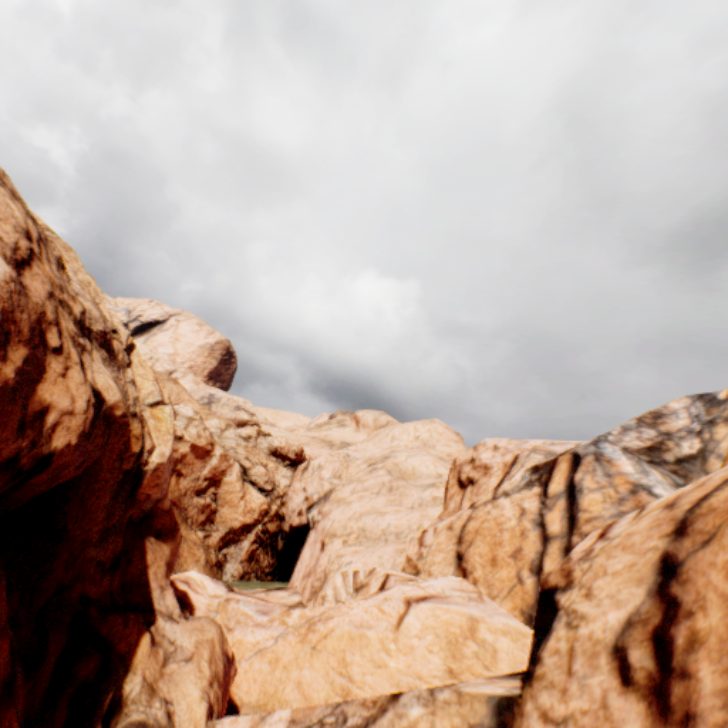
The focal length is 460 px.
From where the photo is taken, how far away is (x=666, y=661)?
228 inches

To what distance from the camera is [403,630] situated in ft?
47.4

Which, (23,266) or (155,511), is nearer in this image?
(23,266)

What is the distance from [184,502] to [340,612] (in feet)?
52.6

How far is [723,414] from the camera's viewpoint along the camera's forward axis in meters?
15.8

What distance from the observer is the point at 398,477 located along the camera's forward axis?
94.7ft

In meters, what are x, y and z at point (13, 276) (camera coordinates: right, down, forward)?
(-5.06, -1.26, 6.24)

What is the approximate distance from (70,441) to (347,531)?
19.2 m

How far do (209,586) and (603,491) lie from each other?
59.0 ft

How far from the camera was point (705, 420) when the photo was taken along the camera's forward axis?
635 inches

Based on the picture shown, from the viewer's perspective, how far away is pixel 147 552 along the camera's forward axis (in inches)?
497

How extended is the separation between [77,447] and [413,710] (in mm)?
7178

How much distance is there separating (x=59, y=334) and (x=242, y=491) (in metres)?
26.0

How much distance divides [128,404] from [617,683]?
38.5ft

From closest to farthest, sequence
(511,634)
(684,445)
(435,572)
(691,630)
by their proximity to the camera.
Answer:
(691,630) < (511,634) < (684,445) < (435,572)

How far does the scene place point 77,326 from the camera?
342 inches

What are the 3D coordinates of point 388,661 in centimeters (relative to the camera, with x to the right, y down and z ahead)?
(67, 860, 1359)

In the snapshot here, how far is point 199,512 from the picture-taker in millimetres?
29237

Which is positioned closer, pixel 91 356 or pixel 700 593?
pixel 700 593

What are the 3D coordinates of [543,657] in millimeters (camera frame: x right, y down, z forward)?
(2900, 4776, 7791)

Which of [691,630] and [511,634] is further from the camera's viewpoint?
[511,634]

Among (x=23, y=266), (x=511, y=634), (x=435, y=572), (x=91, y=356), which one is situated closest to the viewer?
(x=23, y=266)

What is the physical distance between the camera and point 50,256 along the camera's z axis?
885cm
